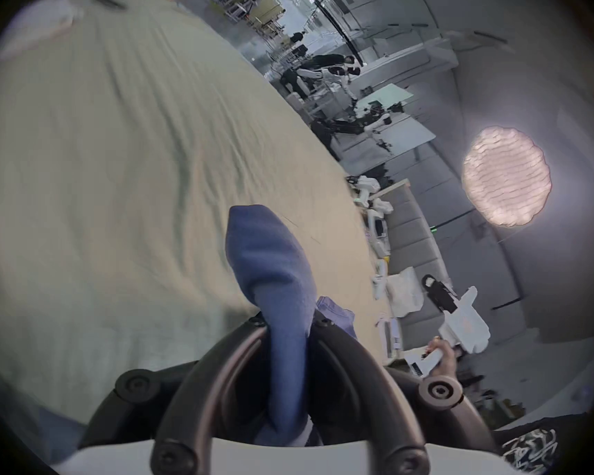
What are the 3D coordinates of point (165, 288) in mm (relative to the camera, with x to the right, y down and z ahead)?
(-137, 55, 171)

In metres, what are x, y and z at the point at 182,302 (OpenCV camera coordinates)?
(-0.123, 0.071, 0.181)

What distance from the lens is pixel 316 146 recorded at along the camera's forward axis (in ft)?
3.003

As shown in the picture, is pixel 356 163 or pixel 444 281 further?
pixel 356 163

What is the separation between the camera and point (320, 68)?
9.126 ft

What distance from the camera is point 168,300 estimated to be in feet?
0.554

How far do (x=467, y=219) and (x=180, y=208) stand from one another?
2.444m

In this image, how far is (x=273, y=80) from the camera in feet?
8.946

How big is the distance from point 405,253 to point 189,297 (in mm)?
1244

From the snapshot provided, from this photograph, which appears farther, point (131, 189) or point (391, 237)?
point (391, 237)

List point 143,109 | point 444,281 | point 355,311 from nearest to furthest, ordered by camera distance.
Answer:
point 143,109 < point 355,311 < point 444,281

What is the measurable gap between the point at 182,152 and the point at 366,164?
3.175 m

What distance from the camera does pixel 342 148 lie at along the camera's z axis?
364.7 cm

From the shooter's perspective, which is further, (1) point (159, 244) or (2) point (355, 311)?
(2) point (355, 311)

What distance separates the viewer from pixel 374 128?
235.5 cm

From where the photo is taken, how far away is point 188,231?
0.217 m

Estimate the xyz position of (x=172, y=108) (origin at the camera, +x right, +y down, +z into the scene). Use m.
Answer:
(-0.210, -0.216, 0.239)

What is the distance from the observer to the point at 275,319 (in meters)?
0.090

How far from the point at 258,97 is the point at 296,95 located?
301.9cm

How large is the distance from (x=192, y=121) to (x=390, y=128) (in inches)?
148.29

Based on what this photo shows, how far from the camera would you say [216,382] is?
5.1 centimetres

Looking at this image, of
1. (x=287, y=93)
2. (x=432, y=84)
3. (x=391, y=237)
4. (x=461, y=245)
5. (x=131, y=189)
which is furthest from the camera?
(x=432, y=84)

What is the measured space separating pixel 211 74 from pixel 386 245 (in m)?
1.103
